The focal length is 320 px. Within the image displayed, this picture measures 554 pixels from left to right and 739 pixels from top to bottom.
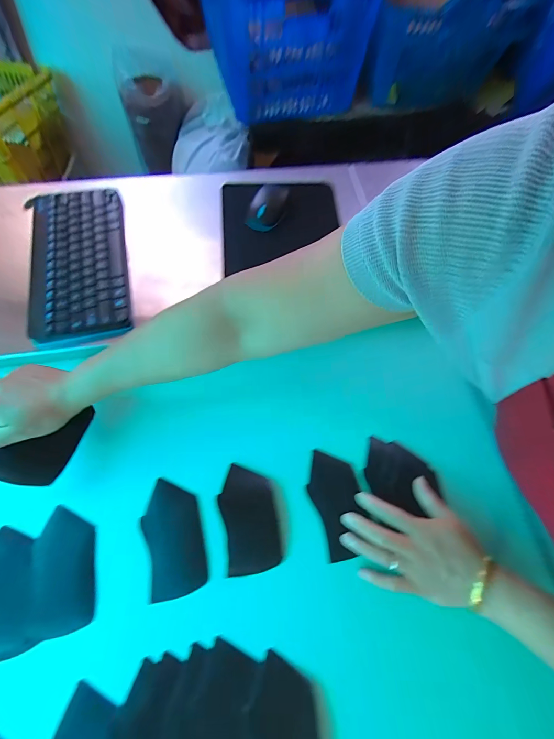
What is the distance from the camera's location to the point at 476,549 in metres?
0.36

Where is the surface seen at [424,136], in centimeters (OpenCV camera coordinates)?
(46.8, -73.7, 99.9)

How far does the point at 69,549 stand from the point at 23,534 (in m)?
0.06

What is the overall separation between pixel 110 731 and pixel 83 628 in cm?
9.5

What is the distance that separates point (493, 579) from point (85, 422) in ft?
1.65

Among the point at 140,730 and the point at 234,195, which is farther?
the point at 234,195

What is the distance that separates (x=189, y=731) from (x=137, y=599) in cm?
13.0

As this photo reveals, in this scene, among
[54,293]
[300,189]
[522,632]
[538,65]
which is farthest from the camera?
[538,65]

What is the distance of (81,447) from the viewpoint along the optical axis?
421mm

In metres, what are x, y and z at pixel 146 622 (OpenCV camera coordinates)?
(-0.146, 0.283, 0.353)

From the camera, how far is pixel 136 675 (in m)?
0.33

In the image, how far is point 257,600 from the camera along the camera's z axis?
1.202 ft

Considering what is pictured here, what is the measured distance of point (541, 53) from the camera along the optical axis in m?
0.83

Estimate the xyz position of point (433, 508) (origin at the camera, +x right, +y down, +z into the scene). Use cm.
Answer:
(19.5, 17.2, 39.2)

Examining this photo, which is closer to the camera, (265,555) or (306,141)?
(265,555)

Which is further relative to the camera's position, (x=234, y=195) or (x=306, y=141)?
(x=306, y=141)

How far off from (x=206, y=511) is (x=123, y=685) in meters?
0.18

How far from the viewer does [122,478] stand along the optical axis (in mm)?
414

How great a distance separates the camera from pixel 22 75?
1160mm

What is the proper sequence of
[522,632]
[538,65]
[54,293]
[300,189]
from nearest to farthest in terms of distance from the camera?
1. [522,632]
2. [54,293]
3. [300,189]
4. [538,65]

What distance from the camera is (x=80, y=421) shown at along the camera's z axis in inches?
15.38

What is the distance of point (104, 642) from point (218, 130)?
147.8 centimetres

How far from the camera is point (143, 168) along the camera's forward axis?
1498 millimetres
